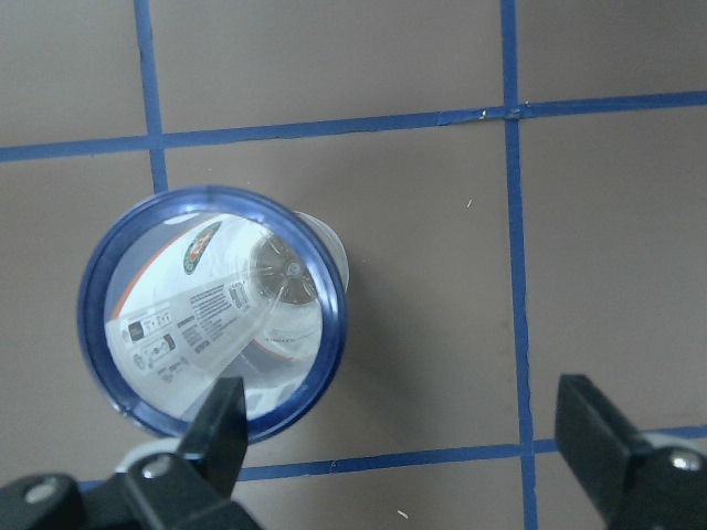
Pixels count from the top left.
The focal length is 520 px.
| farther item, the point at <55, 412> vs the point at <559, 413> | the point at <55, 412> |
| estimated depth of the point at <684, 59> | 351 millimeters |
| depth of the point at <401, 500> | 370 millimeters |
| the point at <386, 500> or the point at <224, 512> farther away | the point at <386, 500> |
